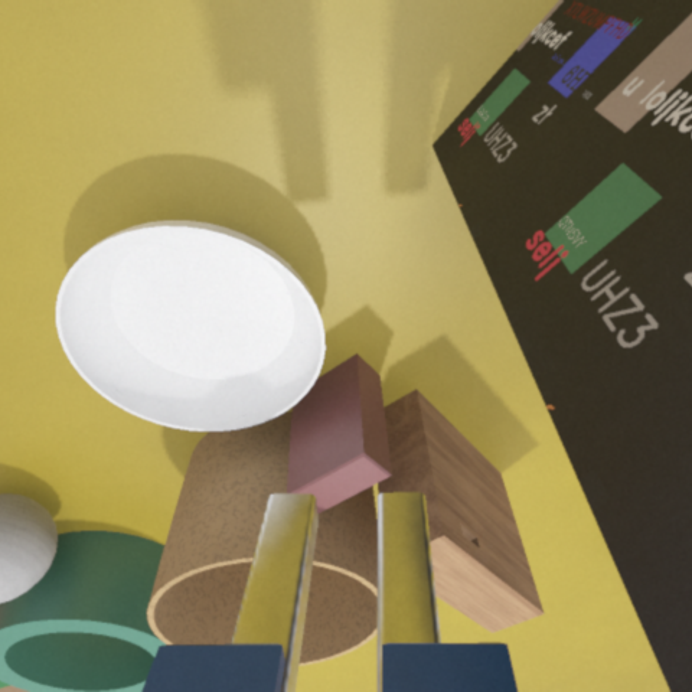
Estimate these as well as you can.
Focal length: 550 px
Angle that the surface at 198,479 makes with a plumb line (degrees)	3
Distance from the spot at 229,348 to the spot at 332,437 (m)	0.055
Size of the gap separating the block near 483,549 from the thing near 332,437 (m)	0.018
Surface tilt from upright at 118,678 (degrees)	0
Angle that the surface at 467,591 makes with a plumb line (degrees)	90
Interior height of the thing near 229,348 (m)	0.018
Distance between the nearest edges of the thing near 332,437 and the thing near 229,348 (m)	0.011
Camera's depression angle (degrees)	51
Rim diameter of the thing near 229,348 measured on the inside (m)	0.088
